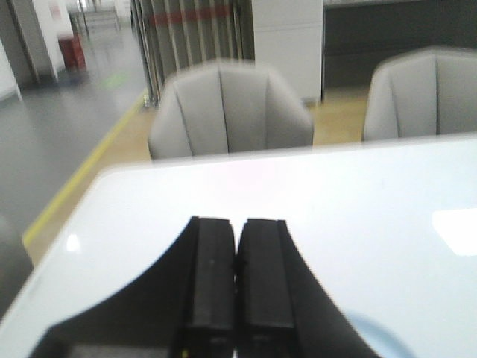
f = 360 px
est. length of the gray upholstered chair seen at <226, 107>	0.438 meters
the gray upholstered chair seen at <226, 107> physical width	0.299 meters
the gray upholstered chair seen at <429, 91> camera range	1.083 meters
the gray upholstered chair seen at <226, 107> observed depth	1.206 meters
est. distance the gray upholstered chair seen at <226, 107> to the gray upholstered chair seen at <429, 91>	0.616 meters
